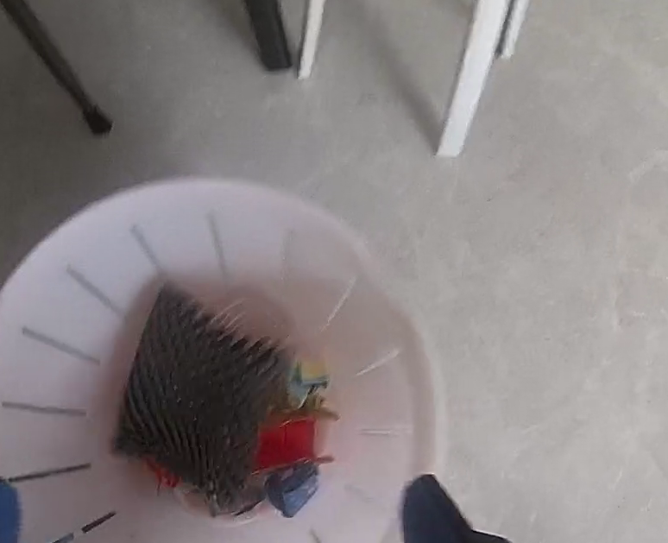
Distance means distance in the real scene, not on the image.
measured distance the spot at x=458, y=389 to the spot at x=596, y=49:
80 cm.
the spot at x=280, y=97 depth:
90 cm.
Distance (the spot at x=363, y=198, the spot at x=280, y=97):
23 cm.
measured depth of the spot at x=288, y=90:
90 cm.
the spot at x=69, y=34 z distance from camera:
92 cm.
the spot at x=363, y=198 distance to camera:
86 cm.
